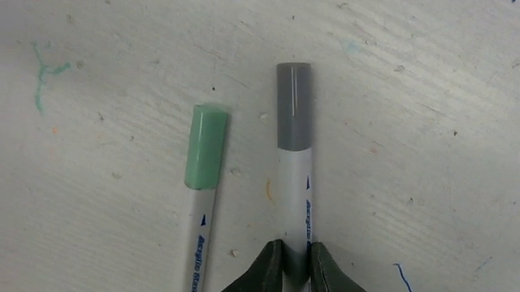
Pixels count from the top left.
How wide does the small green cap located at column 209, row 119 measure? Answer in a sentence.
Measured across, the small green cap located at column 209, row 119 comes to 0.013 metres.
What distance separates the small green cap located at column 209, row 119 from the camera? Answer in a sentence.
The small green cap located at column 209, row 119 lies at roughly 0.133 metres from the camera.
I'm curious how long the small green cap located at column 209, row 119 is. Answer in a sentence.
In real life, the small green cap located at column 209, row 119 is about 0.032 metres long.
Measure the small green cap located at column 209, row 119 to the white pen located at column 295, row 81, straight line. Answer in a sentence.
The direct distance between the small green cap located at column 209, row 119 and the white pen located at column 295, row 81 works out to 0.035 metres.
